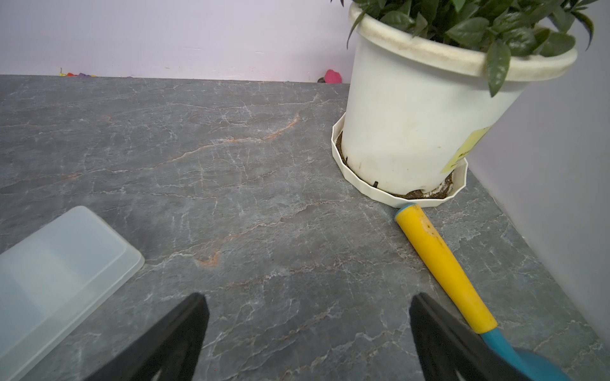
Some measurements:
In the photo, does the plant pot at [402, 115] need to be moved right or left to come in line with the stationary gripper?
left
After a forward step of 10 inches, would the gripper's fingertips sit short of the plant pot at [402, 115]? (Y/N)
N
Measured from the garden fork at [442, 270], is the plant pot at [402, 115] up or down in the camera frame?
up
